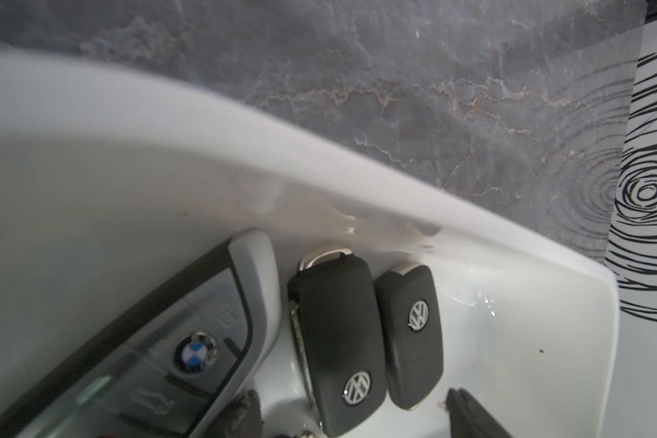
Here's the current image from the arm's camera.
(1) Say how far the tool tip is from the black car key at pixel [404, 285]. I need it in m. Digits only.
Solution: 0.04
